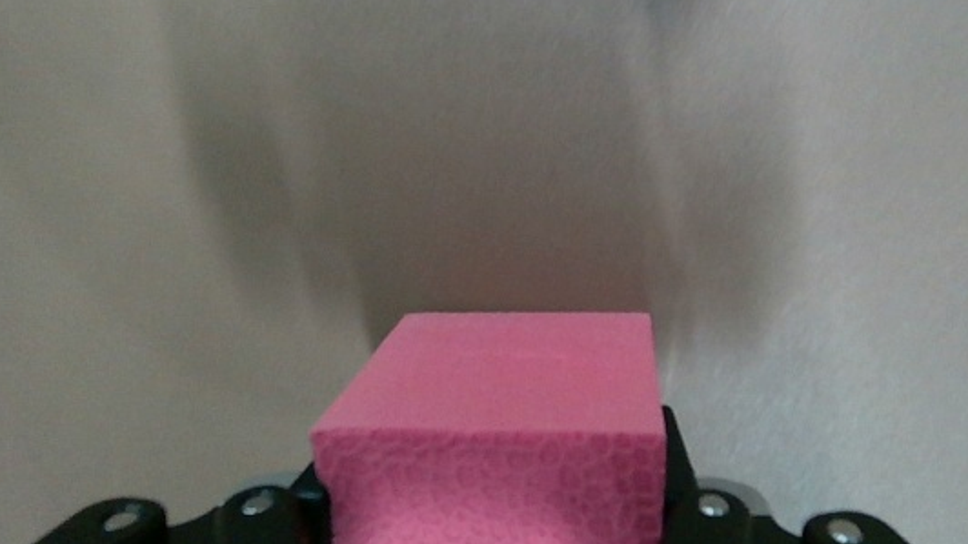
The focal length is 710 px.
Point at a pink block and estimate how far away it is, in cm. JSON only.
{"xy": [490, 455], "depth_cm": 11.1}
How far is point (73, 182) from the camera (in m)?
0.184
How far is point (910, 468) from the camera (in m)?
0.167
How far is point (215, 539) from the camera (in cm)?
10.7
